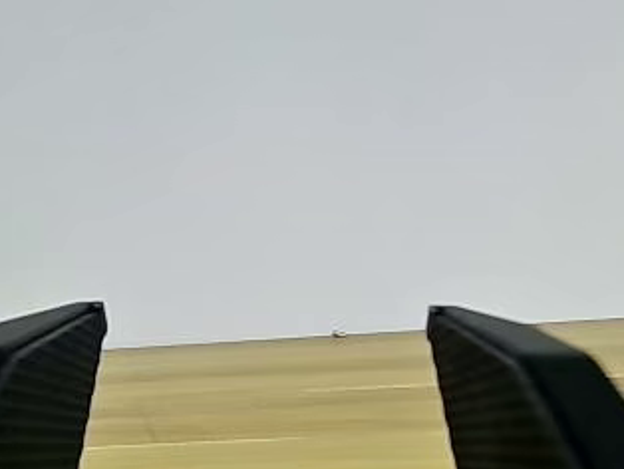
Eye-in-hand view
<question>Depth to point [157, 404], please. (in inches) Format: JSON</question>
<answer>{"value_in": 22.2}</answer>
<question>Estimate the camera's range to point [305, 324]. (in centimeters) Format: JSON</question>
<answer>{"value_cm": 76.0}</answer>
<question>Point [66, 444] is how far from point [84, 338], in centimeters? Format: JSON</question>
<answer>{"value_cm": 1.5}</answer>
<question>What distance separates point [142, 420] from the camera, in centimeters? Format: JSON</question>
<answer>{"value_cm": 52.4}</answer>
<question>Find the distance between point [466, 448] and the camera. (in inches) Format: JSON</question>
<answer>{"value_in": 3.5}</answer>
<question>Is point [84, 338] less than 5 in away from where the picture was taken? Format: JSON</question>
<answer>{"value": true}</answer>
